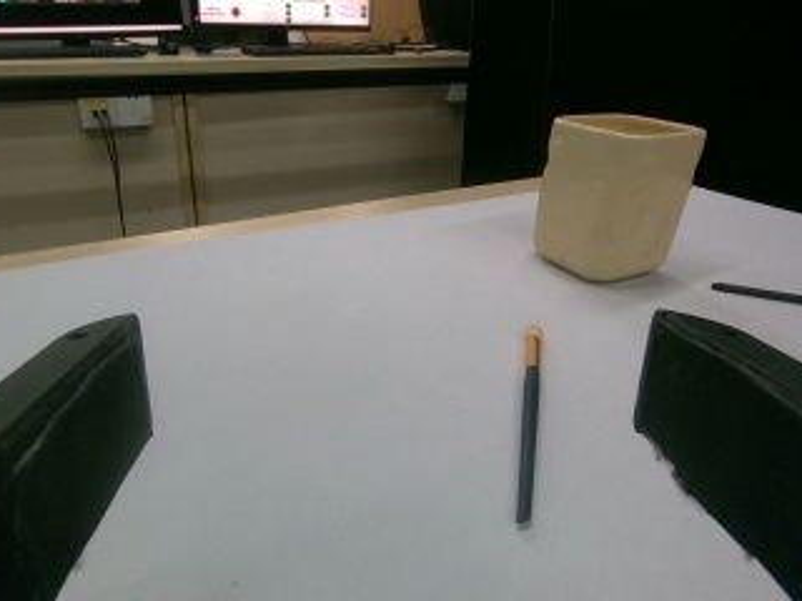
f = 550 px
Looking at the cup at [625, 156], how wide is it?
100 mm

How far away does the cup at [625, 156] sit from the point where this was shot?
362 mm

